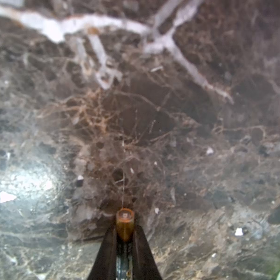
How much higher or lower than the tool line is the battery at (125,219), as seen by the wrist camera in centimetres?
up: 1.3 centimetres

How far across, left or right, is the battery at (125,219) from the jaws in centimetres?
right: 0.2 centimetres

